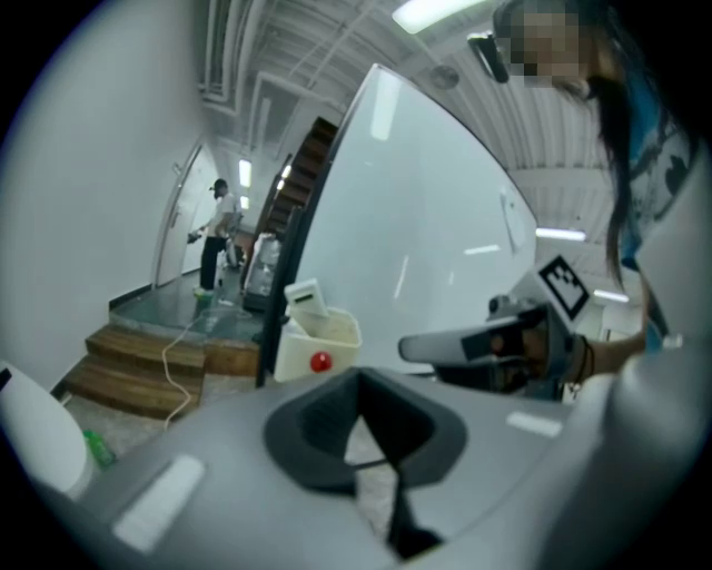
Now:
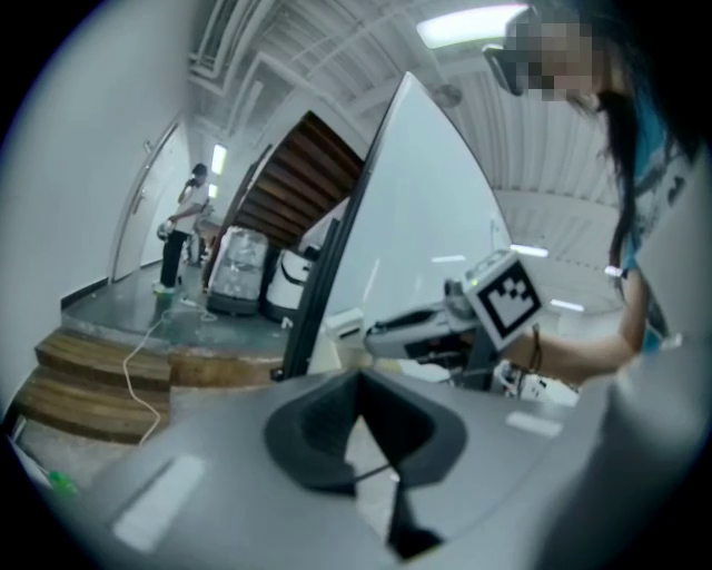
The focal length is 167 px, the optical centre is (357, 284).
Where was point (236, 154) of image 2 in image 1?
[260, 166]
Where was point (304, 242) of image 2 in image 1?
hidden
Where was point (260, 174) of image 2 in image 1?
[284, 182]
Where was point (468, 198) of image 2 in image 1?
[463, 172]
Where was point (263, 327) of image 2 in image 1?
hidden
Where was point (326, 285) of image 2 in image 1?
[293, 262]
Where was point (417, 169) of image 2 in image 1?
[387, 151]
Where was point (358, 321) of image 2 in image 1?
[311, 287]
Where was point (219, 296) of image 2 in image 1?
[255, 296]
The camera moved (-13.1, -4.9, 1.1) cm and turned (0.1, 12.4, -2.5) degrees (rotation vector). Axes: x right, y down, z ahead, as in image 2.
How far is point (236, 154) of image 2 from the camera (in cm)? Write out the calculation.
In image 1: (260, 166)
Lens distortion: too large to triangulate
Depth by eye ~ 201.4 cm
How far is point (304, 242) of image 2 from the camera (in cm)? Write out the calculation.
In image 1: hidden, so can't triangulate
Depth by eye ~ 299.1 cm
